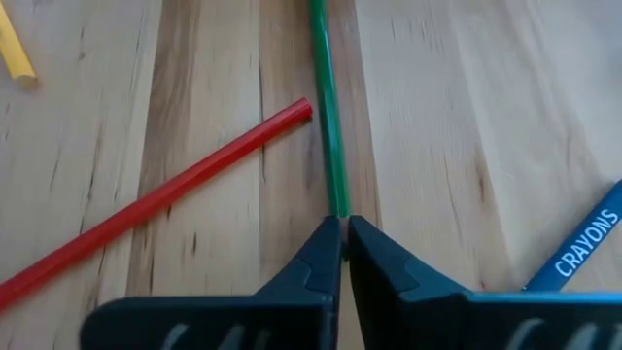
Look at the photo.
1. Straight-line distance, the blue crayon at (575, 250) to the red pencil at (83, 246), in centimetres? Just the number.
17
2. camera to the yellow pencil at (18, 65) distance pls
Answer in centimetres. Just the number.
12
